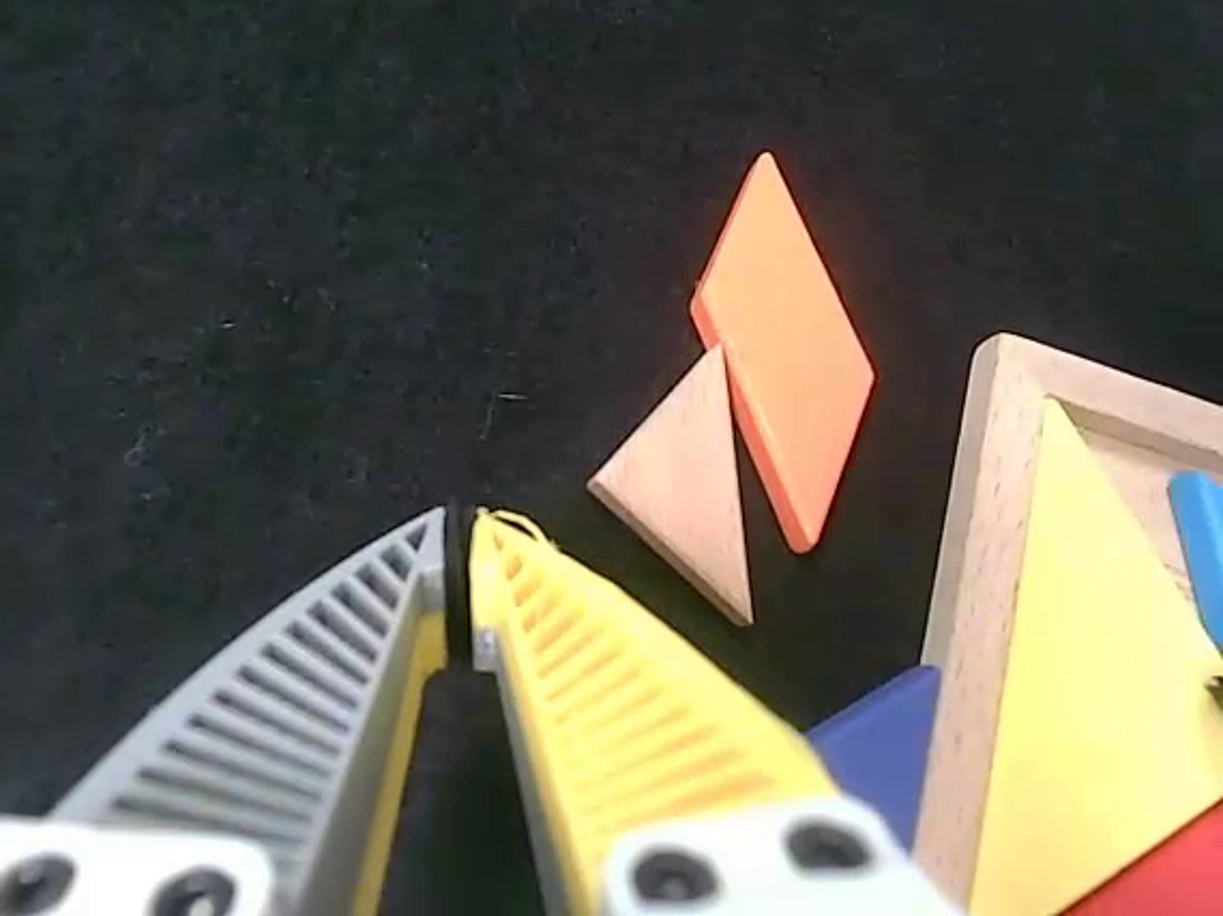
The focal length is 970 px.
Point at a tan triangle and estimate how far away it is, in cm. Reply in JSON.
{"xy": [668, 481], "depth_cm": 16.2}
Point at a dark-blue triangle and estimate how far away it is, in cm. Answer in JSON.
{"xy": [872, 745], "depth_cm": 15.3}
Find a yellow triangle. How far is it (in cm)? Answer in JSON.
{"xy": [1110, 724], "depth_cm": 15.9}
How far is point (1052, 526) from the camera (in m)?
0.169
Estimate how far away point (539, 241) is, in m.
0.182
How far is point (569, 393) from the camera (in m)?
0.173
